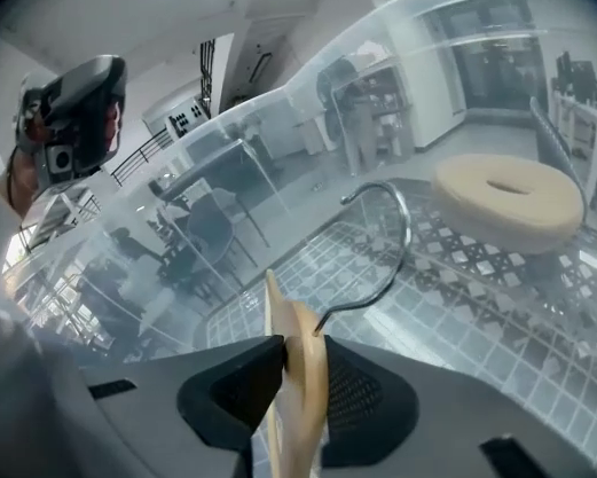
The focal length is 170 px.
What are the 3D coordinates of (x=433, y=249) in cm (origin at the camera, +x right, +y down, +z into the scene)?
(20.8, 1.3, 22.3)

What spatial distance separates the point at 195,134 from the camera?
9.26 inches

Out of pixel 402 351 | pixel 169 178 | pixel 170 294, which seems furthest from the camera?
pixel 170 294

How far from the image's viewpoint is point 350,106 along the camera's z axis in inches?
11.69

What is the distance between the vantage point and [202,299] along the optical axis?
12.89 inches

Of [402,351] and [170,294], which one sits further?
[170,294]

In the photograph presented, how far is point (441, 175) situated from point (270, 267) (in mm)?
349

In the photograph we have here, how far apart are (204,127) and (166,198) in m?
0.131

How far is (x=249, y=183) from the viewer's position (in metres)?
0.304

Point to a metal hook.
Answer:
(407, 233)

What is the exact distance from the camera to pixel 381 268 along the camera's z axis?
0.243 metres

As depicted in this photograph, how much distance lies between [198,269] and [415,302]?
1.195ft

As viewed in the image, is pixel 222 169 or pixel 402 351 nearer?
pixel 402 351

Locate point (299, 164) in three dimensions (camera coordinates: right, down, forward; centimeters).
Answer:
(0.2, -14.6, 32.7)

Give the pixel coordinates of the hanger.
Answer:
(300,421)

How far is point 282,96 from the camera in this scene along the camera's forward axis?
0.262 m

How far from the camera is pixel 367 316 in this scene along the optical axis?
0.625 feet

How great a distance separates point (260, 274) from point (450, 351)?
0.342m

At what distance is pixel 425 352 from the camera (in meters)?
0.129
